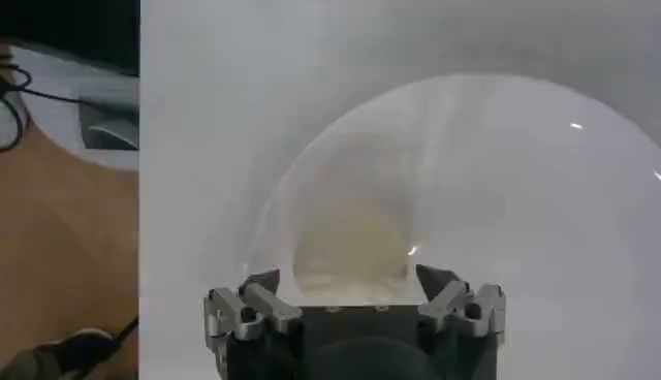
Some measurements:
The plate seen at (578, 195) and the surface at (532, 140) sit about 5cm from each other.
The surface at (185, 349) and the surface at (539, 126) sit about 31cm from each other.
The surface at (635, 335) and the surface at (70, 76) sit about 101cm from each other.
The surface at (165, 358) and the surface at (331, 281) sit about 15cm from each other.
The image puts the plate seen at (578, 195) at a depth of 23cm.
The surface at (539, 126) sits 22cm from the camera.
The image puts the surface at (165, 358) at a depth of 26cm.
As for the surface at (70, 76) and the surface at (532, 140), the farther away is the surface at (70, 76).
